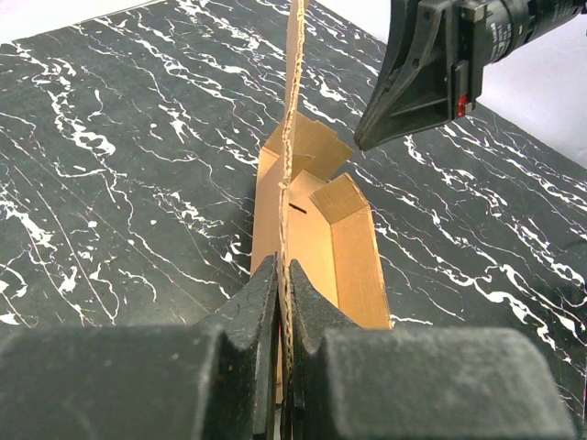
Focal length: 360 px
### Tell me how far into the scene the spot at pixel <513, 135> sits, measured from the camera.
59.3 cm

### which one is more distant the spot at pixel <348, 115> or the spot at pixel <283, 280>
the spot at pixel <348, 115>

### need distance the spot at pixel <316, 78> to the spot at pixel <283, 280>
47.0 cm

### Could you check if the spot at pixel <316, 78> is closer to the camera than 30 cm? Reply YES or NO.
NO

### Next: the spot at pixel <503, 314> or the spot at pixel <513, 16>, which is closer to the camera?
the spot at pixel <513, 16>

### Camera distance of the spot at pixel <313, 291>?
10.3 cm

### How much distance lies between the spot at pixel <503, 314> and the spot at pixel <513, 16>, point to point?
27.5 cm

